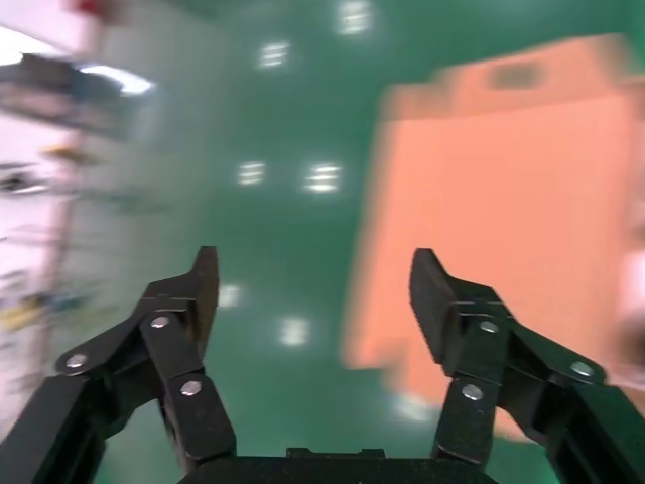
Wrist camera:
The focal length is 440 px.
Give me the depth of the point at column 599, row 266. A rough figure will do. Somewhere near 36 cm.
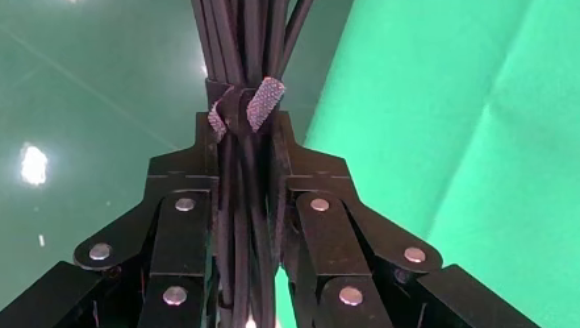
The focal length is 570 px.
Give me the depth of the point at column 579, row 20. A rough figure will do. Somewhere near 36 cm.
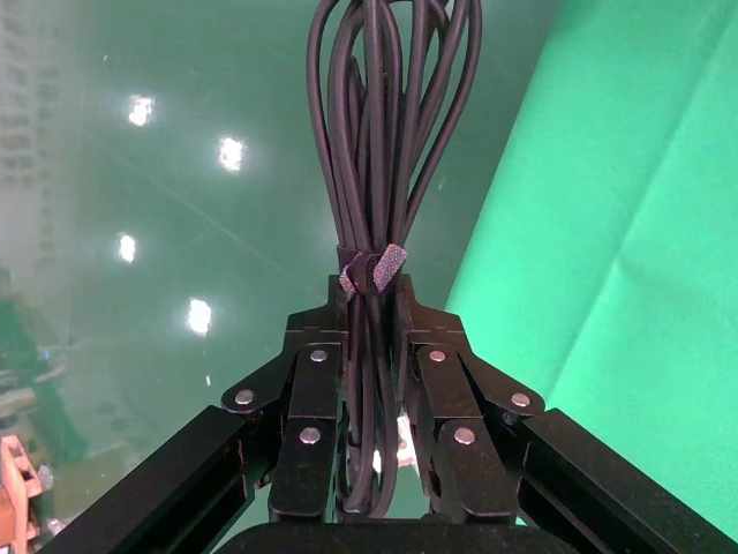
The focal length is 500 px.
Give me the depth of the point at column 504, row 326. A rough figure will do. Somewhere near 45 cm.
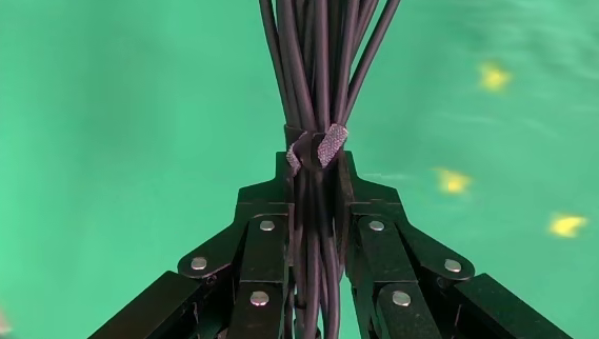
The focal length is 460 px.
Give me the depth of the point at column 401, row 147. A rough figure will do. Somewhere near 26 cm.
